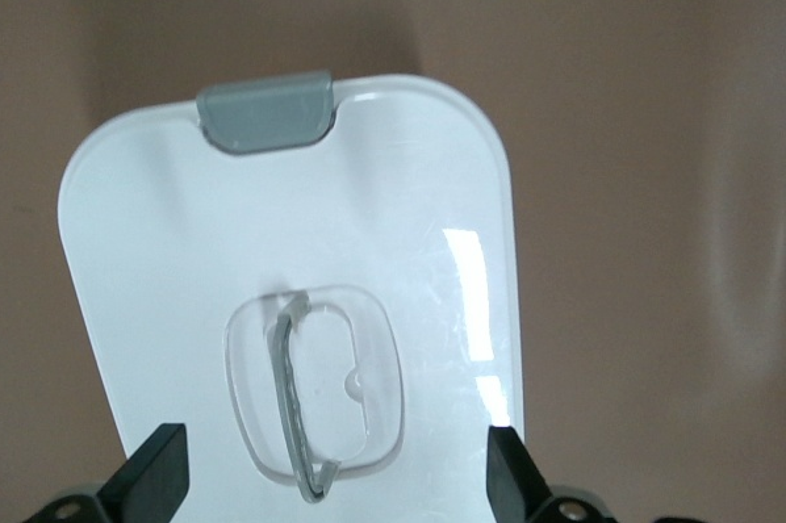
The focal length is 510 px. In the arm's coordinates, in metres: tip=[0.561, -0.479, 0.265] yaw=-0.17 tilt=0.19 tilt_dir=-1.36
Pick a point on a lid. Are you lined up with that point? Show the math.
Lid: at (305, 300)
Spot straight below the gripper: (334, 315)
Error right in the image ≈ -0.016 m
Error up in the image ≈ 0.009 m
Image right, in the arm's axes = (cos(yaw), sin(yaw)) = (cos(-0.17), sin(-0.17)) = (0.986, -0.169)
Image up, in the arm's axes = (-sin(yaw), cos(yaw)) = (0.169, 0.986)
Move = error right × image right + error up × image up = -0.016 × (0.986, -0.169) + 0.009 × (0.169, 0.986) = (-0.014, 0.012) m
New position = tip + move = (0.561, -0.479) + (-0.014, 0.012) = (0.547, -0.467) m
Distance to move = √((-0.014)² + 0.012²) = 0.018 m
Lined up (within 0.02 m)? 0.018 < 0.02, so yes
